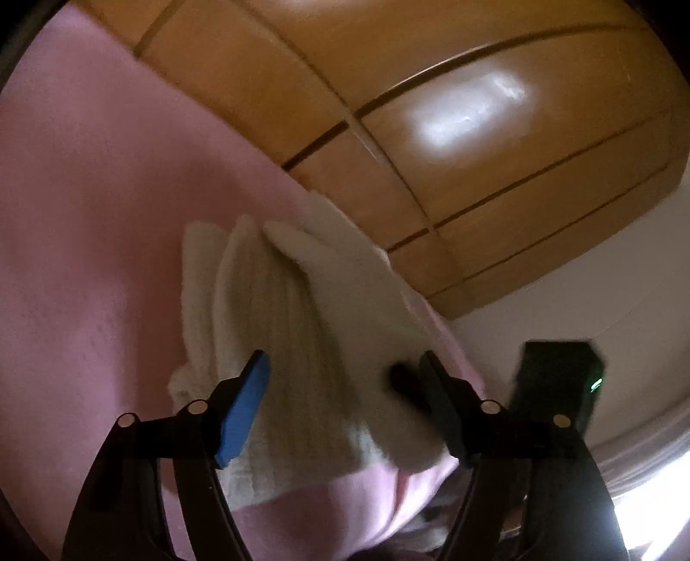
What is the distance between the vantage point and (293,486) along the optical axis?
15.2 cm

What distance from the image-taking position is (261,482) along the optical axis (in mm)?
133

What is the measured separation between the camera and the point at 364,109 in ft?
1.31

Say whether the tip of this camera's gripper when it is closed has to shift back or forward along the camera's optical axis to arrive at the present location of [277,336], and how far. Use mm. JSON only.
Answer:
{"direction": "forward", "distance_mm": 79}

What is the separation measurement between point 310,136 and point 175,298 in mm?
391

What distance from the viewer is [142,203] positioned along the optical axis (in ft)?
0.54

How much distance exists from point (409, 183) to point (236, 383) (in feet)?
1.85

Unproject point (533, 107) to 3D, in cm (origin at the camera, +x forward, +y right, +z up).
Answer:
(37.5, 42.0, 38.9)

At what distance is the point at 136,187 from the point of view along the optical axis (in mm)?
163

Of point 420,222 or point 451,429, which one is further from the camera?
point 420,222

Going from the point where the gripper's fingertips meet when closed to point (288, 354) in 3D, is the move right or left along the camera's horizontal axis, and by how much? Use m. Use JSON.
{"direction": "left", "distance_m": 0.045}

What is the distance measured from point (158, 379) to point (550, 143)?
0.82 m

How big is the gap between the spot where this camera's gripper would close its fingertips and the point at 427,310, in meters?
0.83

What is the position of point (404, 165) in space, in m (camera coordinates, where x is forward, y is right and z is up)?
(0.517, 0.128, 0.249)

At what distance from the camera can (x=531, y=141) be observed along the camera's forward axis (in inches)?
17.80

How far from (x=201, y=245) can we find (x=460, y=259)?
2.510 feet

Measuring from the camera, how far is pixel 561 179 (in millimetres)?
522

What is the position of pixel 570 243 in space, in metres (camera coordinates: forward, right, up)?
(0.747, 0.887, 0.154)

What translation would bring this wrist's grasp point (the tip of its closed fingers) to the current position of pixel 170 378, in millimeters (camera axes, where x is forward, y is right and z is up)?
(4, -111, -26)

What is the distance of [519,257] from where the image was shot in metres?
0.80

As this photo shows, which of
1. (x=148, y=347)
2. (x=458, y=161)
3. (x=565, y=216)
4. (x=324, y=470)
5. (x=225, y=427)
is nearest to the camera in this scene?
(x=225, y=427)

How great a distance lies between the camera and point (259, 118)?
1.228 feet

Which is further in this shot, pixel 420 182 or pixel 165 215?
pixel 420 182

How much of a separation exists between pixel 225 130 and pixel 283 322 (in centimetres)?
31.3

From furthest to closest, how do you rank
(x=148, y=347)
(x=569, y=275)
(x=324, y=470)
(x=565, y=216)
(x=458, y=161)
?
(x=569, y=275)
(x=565, y=216)
(x=458, y=161)
(x=324, y=470)
(x=148, y=347)

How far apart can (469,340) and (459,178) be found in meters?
0.74

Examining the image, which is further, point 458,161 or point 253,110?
point 458,161
